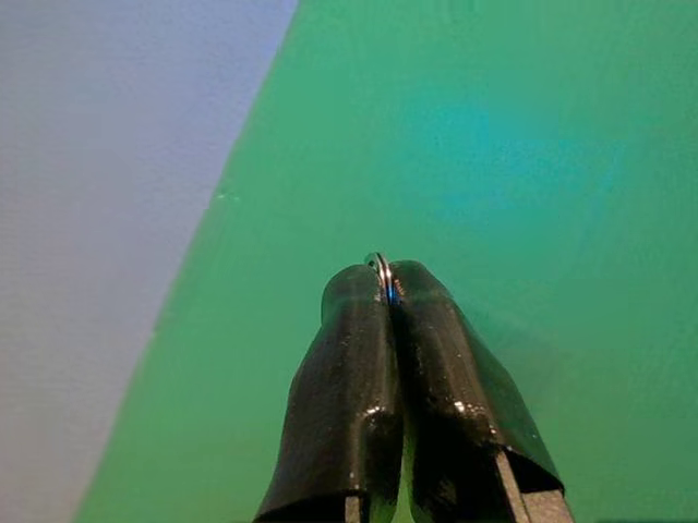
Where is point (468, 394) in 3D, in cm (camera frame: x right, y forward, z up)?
(1.6, 6.0, -1.9)

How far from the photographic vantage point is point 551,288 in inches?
4.68

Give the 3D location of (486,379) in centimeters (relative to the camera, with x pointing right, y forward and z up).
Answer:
(1.9, 6.2, -1.7)

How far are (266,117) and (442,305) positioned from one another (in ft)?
0.362

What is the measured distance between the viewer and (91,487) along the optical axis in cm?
15.6

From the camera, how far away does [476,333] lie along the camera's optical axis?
0.234 feet

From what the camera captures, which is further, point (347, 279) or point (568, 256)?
point (568, 256)

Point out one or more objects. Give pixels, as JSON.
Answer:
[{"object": "thin metal key ring", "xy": [380, 264]}]

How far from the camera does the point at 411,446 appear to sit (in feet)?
0.216

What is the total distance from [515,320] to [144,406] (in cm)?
12.5

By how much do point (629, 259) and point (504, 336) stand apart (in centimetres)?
3.8

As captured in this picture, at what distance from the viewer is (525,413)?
64 mm

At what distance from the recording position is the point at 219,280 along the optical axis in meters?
0.149

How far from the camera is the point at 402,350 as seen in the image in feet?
0.232

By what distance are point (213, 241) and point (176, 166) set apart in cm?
3.4

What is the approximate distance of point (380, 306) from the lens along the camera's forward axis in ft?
0.239

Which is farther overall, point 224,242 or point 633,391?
point 224,242

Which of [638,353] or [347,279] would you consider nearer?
[347,279]
